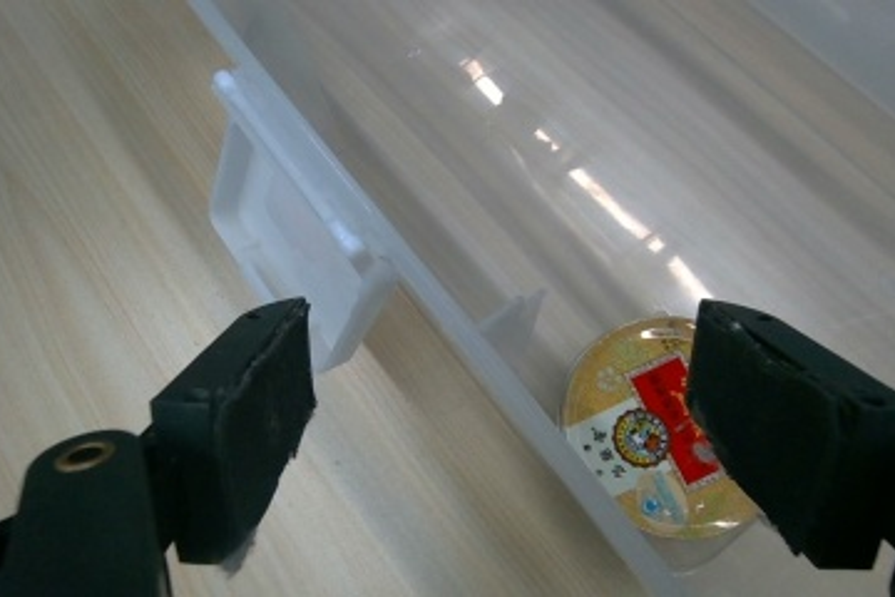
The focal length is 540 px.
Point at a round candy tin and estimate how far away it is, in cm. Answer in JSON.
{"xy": [637, 439], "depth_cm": 16.9}
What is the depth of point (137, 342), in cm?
22.0
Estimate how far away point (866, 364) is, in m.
0.200
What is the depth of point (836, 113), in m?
0.231
